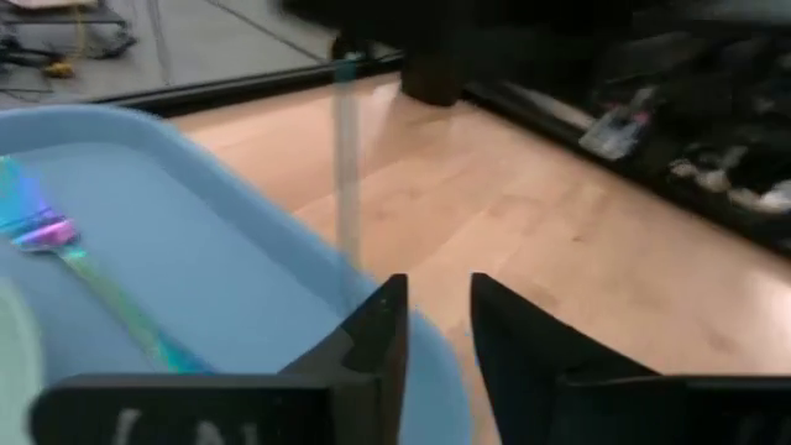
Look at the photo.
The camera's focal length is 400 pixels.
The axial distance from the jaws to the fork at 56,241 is 10.9 centimetres.
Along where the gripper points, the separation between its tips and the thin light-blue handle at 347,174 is 24.9 centimetres.
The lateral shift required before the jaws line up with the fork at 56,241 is 20.3 centimetres to the left.
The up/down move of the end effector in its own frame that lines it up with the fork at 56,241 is 2.8 centimetres down.
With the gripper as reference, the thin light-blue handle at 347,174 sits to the left.
